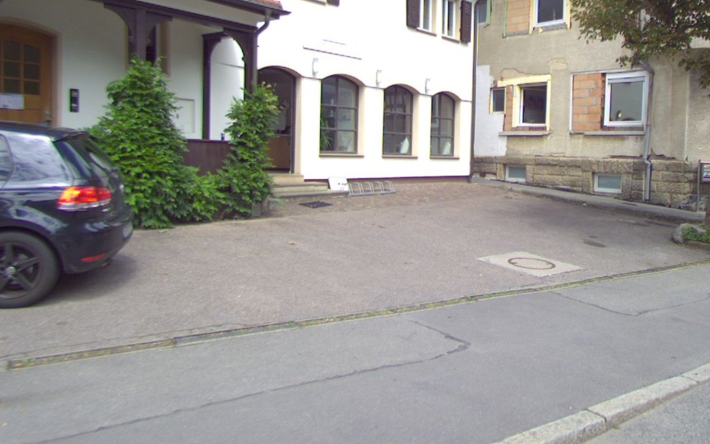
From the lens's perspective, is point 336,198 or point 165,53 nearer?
point 165,53

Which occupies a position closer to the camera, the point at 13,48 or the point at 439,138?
the point at 13,48

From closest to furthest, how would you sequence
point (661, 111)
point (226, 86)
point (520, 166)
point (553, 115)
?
point (226, 86)
point (661, 111)
point (553, 115)
point (520, 166)

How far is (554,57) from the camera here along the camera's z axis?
17.9 m

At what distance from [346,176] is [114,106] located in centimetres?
608

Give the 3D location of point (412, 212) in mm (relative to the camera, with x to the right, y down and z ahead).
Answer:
(1132, -168, 11123)

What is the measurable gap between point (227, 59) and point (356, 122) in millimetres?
3756

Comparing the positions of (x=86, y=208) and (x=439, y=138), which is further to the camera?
(x=439, y=138)

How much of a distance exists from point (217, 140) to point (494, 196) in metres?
7.35

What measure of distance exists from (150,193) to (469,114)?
421 inches

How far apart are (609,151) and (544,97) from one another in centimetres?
466

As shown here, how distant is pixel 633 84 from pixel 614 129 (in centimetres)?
386

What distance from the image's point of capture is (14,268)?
512 centimetres

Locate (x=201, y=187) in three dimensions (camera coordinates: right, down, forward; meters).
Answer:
(-2.24, -0.50, 8.93)

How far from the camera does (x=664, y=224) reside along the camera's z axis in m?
11.4

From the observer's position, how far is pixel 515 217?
1140cm

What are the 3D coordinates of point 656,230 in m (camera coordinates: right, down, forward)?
(5.74, 0.17, 10.51)

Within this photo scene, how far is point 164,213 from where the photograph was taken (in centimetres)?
874

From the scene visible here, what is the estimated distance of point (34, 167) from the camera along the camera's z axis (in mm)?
5201

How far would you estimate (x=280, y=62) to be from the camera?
1199 centimetres

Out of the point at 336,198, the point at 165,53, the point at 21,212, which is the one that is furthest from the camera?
the point at 336,198

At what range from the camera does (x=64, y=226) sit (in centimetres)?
516

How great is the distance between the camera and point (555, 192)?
53.8ft
